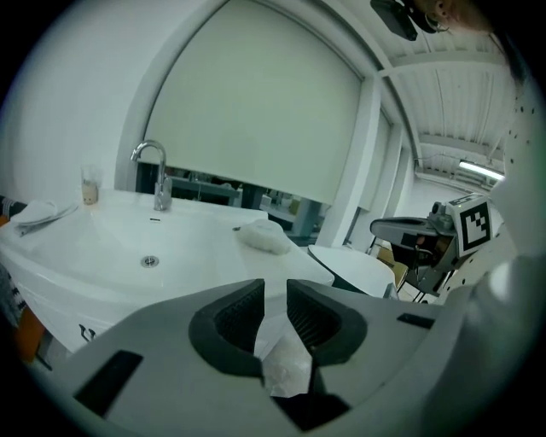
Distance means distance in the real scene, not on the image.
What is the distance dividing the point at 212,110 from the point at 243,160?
1.127 ft

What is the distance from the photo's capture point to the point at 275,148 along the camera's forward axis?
2.634 feet

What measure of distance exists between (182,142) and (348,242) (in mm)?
2383

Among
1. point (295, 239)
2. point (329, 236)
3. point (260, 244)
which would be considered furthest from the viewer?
point (295, 239)

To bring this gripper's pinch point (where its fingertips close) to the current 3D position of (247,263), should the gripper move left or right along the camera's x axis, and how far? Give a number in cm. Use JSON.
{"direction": "left", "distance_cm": 7.9}

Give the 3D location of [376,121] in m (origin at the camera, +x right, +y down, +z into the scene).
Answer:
(1.117, -1.035, 0.988)

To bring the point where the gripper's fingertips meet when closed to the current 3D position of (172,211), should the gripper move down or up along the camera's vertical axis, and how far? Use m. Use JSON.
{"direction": "up", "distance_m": 0.074}

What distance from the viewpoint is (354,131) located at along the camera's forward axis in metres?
1.076

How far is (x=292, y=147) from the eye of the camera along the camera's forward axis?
2.798 feet

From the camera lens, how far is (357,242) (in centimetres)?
191.0

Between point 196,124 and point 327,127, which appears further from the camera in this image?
point 327,127

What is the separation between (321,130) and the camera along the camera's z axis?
90.6 centimetres

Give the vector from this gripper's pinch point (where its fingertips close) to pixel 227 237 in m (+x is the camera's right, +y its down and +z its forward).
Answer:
(-0.178, 0.025, 0.341)

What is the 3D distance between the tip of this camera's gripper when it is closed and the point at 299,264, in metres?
0.284

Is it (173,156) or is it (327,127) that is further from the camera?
(327,127)

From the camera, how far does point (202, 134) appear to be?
0.587 m

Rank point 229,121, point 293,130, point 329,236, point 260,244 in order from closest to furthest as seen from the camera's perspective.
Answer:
point 260,244 → point 229,121 → point 293,130 → point 329,236

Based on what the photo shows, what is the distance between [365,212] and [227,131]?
216.8 cm

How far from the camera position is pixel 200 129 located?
22.45 inches

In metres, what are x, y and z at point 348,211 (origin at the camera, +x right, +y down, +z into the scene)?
(0.739, -0.051, 1.177)

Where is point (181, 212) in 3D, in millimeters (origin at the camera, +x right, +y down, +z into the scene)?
(-384, -18, 467)

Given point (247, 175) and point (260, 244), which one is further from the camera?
point (247, 175)

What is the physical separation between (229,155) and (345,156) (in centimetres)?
110.9

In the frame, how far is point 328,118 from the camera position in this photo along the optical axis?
898 mm

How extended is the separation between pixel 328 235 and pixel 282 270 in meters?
1.092

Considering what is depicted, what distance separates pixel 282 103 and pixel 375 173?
167.5 centimetres

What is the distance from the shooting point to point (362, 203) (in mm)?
1601
